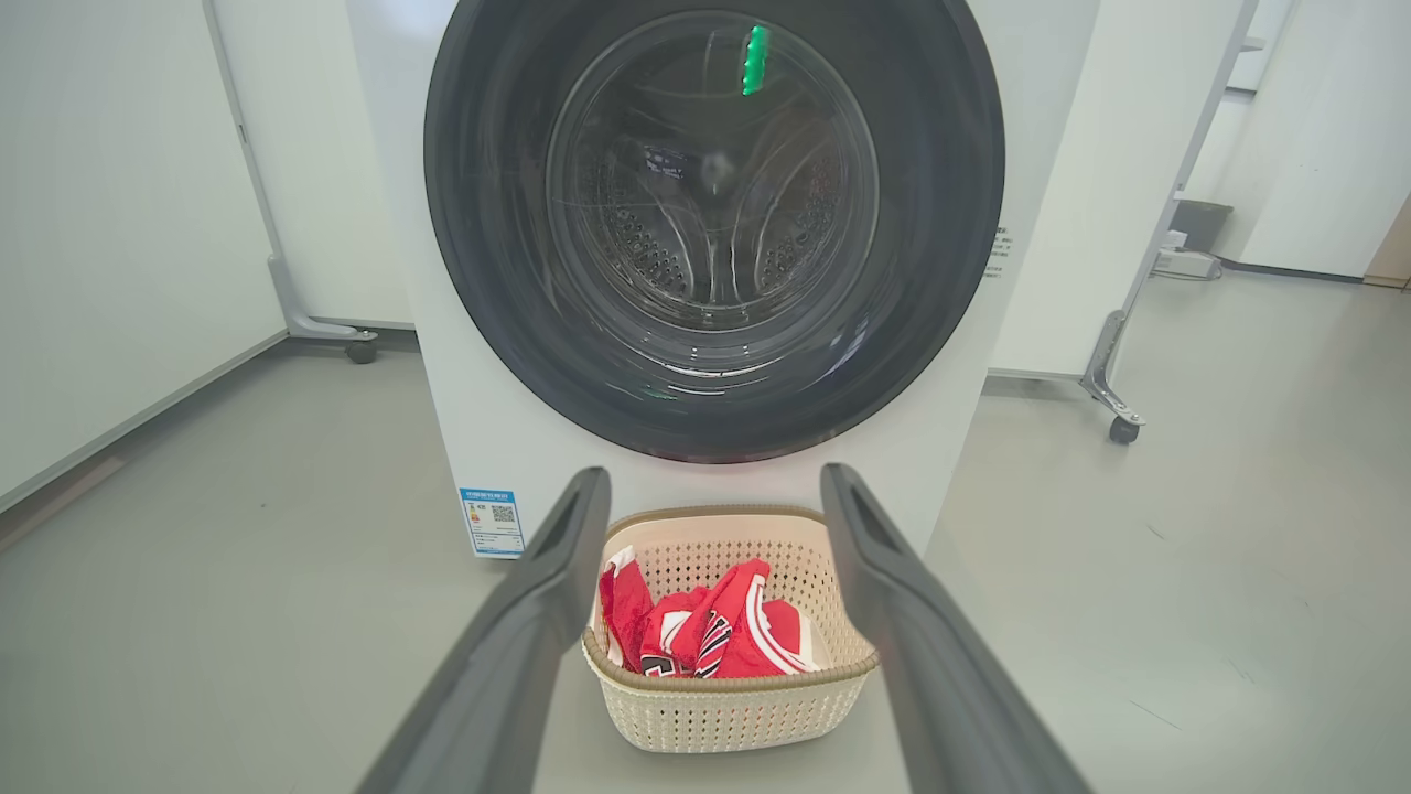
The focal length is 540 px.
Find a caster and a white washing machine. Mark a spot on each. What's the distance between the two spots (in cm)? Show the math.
Caster: pixel (1124, 431), depth ≈ 106.4 cm
White washing machine: pixel (718, 183), depth ≈ 53.0 cm
Difference across the image ≈ 85.6 cm
Depth difference = 106.4 - 53.0 = 53.4 cm
Distance = √(difference across the image² + depth difference²) = √(85.6² + 53.4²) = 100.9 cm
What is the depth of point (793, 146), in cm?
49.7
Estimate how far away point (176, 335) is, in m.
0.891
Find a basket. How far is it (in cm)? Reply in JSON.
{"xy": [678, 715], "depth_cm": 47.0}
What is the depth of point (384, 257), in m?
1.078
